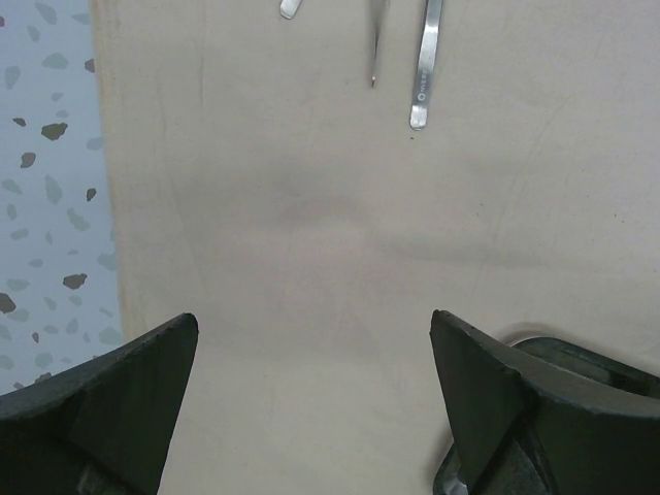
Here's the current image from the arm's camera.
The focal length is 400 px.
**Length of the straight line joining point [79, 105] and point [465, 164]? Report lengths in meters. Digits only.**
0.263

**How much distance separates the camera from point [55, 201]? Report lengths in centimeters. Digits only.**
28.3

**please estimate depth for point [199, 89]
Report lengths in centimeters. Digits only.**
26.4

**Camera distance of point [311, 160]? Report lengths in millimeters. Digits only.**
271

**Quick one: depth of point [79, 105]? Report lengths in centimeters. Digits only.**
26.8

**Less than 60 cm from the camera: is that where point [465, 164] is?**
yes

